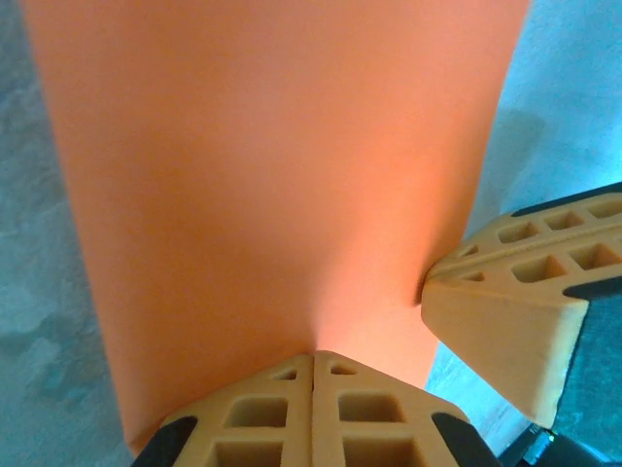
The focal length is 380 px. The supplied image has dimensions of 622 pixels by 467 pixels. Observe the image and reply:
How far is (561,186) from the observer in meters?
0.140

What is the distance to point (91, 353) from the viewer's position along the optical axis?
5.7 cm

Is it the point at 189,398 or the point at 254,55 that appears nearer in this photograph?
the point at 254,55

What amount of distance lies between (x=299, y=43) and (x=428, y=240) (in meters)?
0.064

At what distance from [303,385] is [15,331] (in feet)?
0.158

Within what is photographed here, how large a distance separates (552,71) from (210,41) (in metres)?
0.095

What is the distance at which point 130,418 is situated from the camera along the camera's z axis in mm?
68

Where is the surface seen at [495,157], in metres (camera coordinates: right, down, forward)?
(0.051, -0.020, 0.101)

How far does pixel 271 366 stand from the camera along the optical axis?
8.3 cm

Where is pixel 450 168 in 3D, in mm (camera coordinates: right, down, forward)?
(35, -15, 91)

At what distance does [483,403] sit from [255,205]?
221mm

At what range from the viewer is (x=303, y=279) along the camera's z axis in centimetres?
7.8

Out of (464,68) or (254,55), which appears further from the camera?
(464,68)

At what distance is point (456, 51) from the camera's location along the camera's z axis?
2.92 inches

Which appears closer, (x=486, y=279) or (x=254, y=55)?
(x=254, y=55)

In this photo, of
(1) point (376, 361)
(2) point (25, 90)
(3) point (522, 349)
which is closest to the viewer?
(2) point (25, 90)

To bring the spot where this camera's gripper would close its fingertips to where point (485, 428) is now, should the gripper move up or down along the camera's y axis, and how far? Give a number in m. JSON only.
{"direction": "down", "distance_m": 0.104}

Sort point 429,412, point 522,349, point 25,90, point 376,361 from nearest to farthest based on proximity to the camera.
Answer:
point 25,90 < point 429,412 < point 522,349 < point 376,361

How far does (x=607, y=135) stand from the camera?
14.4cm

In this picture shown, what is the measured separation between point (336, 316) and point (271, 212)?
0.038 meters

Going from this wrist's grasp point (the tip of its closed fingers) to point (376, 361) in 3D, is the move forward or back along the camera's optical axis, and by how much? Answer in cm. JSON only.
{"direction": "forward", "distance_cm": 2.1}

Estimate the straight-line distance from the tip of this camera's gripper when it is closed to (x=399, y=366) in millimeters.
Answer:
46

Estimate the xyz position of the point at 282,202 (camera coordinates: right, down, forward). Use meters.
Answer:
(-0.004, -0.005, 0.066)

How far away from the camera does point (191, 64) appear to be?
0.155 ft

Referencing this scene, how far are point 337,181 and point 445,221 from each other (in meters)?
0.044

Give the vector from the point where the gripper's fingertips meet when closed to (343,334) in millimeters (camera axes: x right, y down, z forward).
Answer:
(8, -8, 3)

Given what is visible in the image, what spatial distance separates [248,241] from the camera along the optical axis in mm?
65
